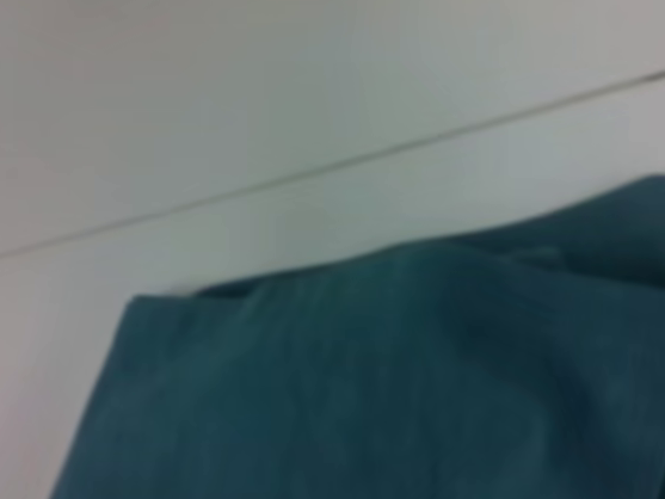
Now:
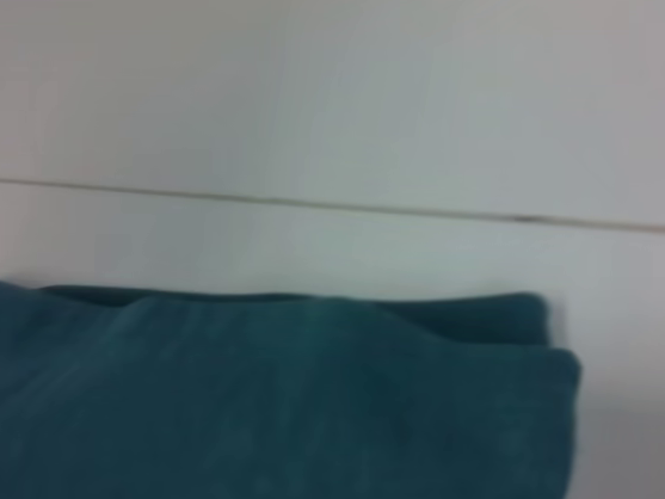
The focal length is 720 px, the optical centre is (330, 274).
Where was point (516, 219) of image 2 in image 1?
[647, 73]
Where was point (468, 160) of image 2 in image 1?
[578, 32]
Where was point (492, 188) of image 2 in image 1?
[611, 50]
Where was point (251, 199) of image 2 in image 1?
[367, 150]
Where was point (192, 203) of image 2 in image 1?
[315, 172]
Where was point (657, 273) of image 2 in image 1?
out of view
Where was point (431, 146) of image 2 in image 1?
[534, 33]
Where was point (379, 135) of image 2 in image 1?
[477, 43]
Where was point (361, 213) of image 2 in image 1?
[477, 125]
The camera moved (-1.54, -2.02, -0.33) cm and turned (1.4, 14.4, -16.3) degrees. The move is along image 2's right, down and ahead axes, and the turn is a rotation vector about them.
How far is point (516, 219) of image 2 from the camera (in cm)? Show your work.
Match in image 1: (647, 73)
Lens distortion: small
Without the rotation = (647, 73) rotated by (-1.4, -14.4, 16.3) degrees = (486, 171)
Parallax in y = 171 − 219 = -48 px
Pixels from centre = 171 − 274 = -103 px
Depth = (focal length × move down − pixels from centre × move ahead) / parallax = (720 × (-2.02) − (-103) × (-0.33)) / (-48) = (-1454.4 − 33.99) / (-48) = -1488.39 / (-48) = 31.0 cm
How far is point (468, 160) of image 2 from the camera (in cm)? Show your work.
Match in image 1: (578, 32)
Lens distortion: small
Without the rotation = (578, 32) rotated by (-1.4, -14.4, 16.3) degrees = (440, 115)
Parallax in y = 115 − 160 = -45 px
Pixels from centre = 115 − 274 = -159 px
Depth = (focal length × move down − pixels from centre × move ahead) / parallax = (720 × (-2.02) − (-159) × (-0.33)) / (-45) = (-1454.4 − 52.47) / (-45) = -1506.87 / (-45) = 33.5 cm
